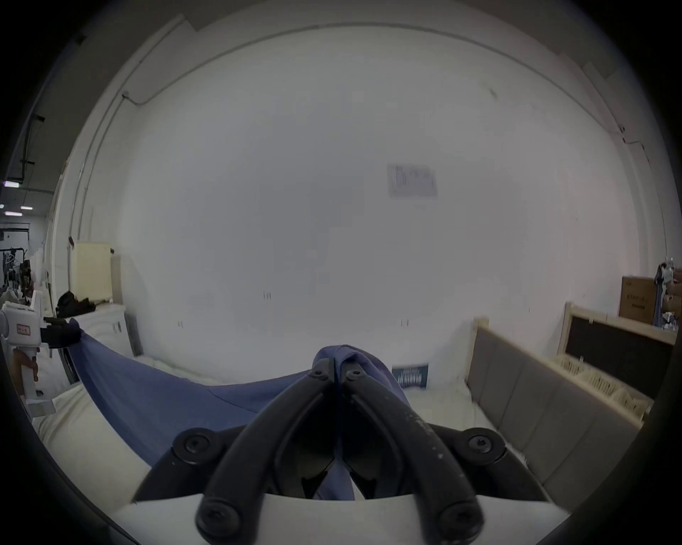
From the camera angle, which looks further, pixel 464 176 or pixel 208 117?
pixel 208 117

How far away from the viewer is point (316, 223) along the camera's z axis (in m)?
0.844

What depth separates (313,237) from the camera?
84.8cm

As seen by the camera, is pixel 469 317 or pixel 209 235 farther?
pixel 209 235

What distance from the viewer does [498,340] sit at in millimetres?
552

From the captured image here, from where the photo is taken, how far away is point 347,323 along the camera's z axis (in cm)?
85.1

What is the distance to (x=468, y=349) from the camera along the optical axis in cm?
77.3

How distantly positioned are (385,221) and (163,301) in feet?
4.515

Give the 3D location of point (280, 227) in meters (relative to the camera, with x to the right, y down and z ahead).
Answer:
(-0.271, -0.204, 0.858)

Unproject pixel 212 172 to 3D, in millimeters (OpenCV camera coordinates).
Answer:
(-713, -557, 880)

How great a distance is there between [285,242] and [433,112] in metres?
1.026

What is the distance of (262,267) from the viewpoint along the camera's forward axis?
2.861 ft

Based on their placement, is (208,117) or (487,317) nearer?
(487,317)

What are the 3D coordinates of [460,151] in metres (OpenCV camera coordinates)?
(0.590, -0.602, 0.767)

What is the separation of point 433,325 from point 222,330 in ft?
3.389

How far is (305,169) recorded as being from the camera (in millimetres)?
838

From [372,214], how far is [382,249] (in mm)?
159

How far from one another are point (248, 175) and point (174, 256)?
2.138 ft

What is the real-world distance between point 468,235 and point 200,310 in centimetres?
139.5

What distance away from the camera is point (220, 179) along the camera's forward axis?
2.876 feet

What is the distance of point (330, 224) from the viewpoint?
0.839m
